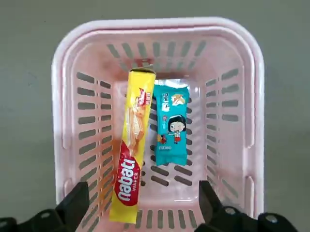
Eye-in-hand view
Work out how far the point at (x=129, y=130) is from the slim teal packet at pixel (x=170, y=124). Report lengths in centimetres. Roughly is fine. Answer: 8
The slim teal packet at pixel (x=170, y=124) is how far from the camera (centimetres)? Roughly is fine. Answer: 29
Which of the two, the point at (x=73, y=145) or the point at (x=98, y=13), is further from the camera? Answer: point at (x=98, y=13)
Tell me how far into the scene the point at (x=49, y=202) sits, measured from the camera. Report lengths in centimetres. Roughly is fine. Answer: 34
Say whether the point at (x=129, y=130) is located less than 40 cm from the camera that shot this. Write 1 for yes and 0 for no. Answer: 1
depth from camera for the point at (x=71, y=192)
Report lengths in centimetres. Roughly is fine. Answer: 12
